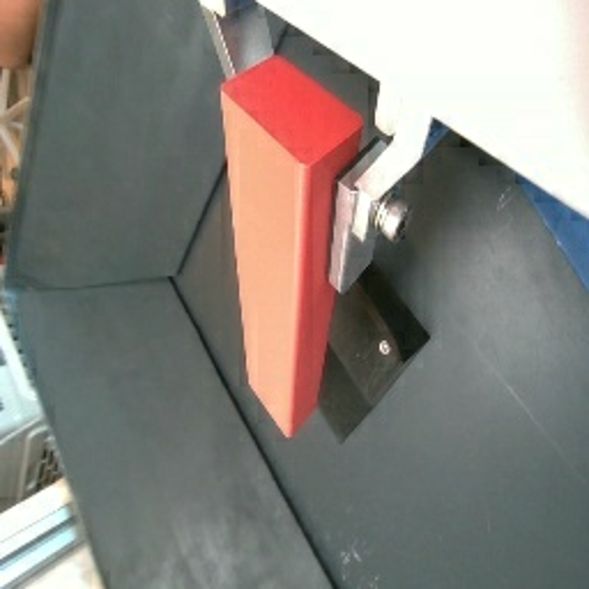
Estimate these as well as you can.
Which is at a greater distance from the camera, the point at (x=155, y=293) or the point at (x=134, y=495)?
Answer: the point at (x=155, y=293)
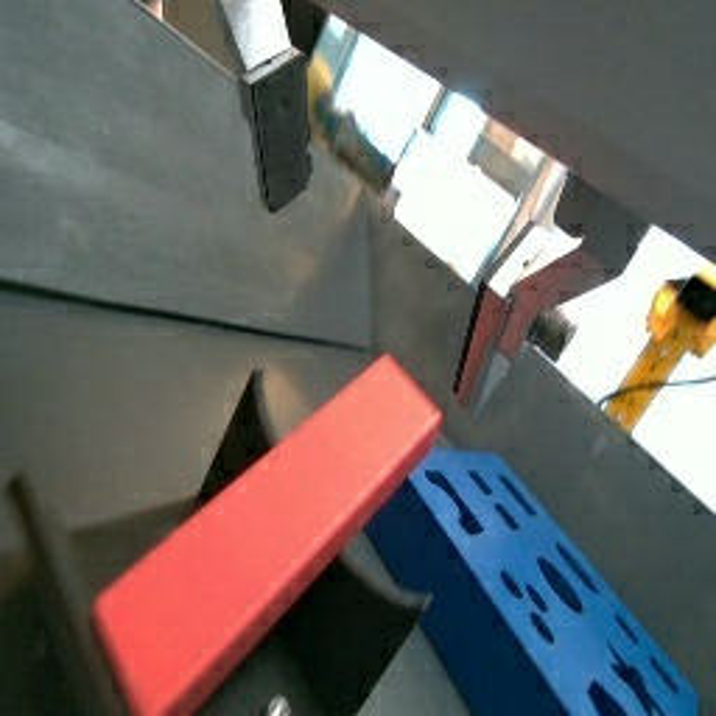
Which is at a greater distance from the camera, the point at (x=420, y=591) or the point at (x=267, y=552)?
Answer: the point at (x=420, y=591)
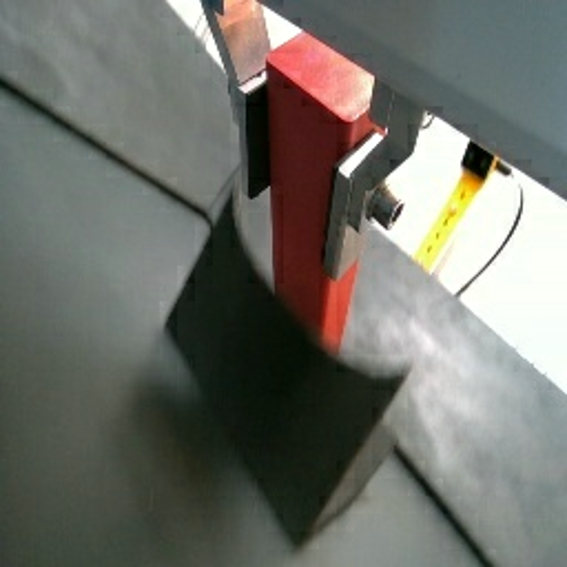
Which is at a greater distance from the camera, the point at (x=506, y=264) or the point at (x=202, y=492)?
Answer: the point at (x=506, y=264)
